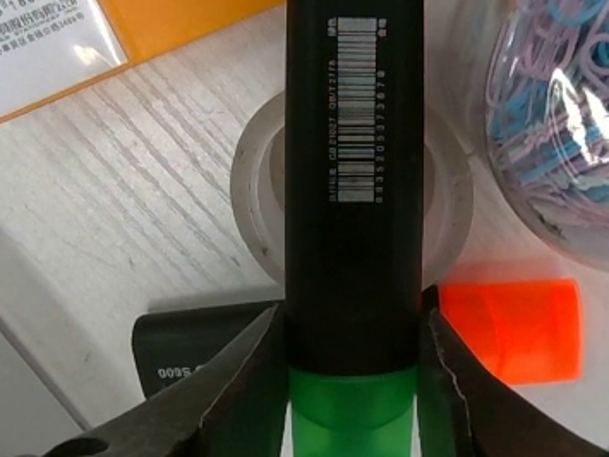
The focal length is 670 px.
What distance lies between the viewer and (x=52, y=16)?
5.39 inches

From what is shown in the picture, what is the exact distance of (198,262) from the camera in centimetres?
16.6

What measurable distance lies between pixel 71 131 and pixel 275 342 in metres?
0.07

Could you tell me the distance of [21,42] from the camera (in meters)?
0.14

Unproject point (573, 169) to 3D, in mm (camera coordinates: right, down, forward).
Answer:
(44, -10, 105)

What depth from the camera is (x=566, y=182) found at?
0.11 metres

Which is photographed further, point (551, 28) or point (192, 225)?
point (192, 225)

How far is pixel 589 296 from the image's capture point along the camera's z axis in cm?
16.0

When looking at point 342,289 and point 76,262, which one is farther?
point 76,262

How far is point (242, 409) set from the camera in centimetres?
9.3

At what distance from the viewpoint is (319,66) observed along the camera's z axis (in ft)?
0.39

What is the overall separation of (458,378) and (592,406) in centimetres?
9.5

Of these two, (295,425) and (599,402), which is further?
(599,402)

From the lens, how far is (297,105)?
12.4 cm

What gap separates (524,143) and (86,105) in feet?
0.32

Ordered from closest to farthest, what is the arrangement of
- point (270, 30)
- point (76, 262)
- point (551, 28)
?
1. point (551, 28)
2. point (270, 30)
3. point (76, 262)

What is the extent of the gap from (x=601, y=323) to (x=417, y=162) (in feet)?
0.25

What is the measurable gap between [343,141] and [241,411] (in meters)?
0.05

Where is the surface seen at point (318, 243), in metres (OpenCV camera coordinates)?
(0.003, 0.003, 0.127)

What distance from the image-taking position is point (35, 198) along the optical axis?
0.16 meters

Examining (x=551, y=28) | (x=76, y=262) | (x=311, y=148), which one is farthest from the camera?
(x=76, y=262)

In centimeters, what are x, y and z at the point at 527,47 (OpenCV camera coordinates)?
(3.5, -2.8, 10.3)
